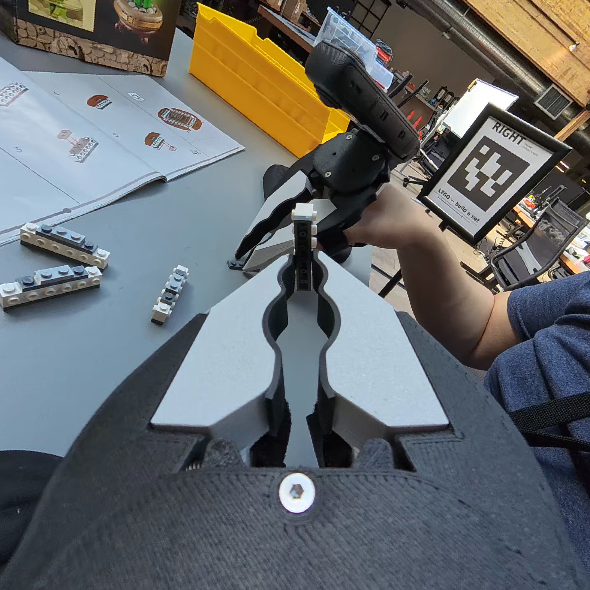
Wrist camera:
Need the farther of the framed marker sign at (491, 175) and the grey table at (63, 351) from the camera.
The more distant is the framed marker sign.
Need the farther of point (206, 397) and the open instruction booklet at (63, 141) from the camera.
The more distant is the open instruction booklet at (63, 141).
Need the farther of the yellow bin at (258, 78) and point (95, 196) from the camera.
The more distant is the yellow bin at (258, 78).
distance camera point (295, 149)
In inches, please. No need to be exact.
Its depth is about 22 inches.
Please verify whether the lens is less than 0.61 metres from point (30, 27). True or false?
True
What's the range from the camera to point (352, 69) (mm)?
183 millimetres, roughly.
